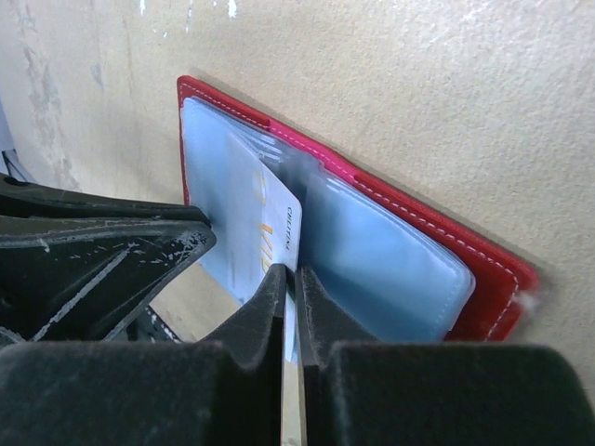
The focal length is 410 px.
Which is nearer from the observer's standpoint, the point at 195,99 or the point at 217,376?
the point at 217,376

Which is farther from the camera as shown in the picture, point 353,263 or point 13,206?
point 13,206

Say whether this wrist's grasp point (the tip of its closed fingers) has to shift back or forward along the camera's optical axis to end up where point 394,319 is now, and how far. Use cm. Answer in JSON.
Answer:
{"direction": "back", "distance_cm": 2.1}

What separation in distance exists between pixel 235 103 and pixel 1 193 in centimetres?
9.7

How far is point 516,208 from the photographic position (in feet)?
0.327

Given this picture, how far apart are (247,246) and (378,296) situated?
67mm

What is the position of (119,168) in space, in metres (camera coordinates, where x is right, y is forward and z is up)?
(-0.126, 0.285, 0.038)

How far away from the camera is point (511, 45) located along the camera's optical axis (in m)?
0.090

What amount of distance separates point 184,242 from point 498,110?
129 millimetres

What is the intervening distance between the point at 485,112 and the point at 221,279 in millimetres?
149

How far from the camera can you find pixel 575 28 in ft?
0.266

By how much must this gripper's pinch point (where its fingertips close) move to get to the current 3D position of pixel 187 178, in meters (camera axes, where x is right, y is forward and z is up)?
(-0.051, 0.046, 0.039)

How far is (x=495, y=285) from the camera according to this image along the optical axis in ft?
0.355

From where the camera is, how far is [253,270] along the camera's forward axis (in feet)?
0.589

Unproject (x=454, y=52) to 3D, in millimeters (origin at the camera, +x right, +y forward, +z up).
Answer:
(38, 99, 42)

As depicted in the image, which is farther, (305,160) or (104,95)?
(104,95)

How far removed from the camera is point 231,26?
15.4 cm

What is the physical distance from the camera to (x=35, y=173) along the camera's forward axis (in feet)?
1.619

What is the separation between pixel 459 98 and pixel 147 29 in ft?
0.535

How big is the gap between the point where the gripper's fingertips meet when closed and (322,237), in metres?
0.018

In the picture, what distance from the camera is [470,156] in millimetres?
104

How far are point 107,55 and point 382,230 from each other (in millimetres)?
209

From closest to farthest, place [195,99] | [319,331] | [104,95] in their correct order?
[319,331] < [195,99] < [104,95]

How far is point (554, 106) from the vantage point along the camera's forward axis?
87mm

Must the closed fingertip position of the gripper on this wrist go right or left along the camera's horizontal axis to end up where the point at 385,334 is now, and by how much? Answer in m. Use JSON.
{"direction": "right", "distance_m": 0.032}

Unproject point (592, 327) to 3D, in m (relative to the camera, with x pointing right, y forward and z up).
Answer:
(0.071, 0.095, -0.025)

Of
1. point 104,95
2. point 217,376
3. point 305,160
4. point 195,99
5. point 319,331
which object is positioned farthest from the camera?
point 104,95
